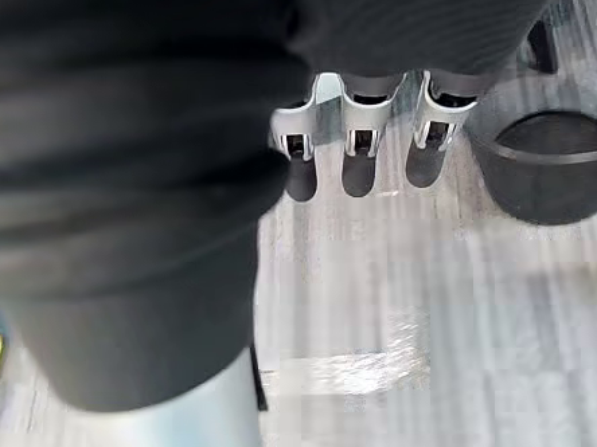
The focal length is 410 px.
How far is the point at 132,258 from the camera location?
0.053 metres

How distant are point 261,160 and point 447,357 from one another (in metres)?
0.580

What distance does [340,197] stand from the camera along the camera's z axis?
2.317 feet

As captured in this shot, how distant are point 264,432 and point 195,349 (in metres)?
0.693

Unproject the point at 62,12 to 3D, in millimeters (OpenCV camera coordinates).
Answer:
(-23, -21, 42)

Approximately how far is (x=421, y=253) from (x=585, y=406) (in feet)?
0.913

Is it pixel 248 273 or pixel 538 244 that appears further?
pixel 538 244

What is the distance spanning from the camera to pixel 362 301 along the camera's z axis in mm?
642

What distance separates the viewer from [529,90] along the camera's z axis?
0.578 metres

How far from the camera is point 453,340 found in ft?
1.845

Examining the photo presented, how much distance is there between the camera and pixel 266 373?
2.289ft

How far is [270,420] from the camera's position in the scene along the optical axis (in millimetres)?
673

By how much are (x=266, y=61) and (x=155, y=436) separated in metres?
0.059

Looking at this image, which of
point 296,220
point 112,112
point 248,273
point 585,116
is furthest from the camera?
point 296,220

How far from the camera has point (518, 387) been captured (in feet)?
1.676

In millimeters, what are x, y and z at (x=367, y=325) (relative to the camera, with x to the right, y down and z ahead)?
(109, 159, 629)

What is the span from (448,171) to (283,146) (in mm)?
540

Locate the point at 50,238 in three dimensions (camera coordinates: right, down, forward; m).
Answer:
(-0.029, 0.002, 0.051)

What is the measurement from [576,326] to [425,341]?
195 mm

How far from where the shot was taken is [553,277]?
519 mm

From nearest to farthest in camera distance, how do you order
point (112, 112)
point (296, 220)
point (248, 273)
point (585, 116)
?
point (112, 112) < point (248, 273) < point (585, 116) < point (296, 220)

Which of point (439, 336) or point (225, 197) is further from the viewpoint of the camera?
point (439, 336)
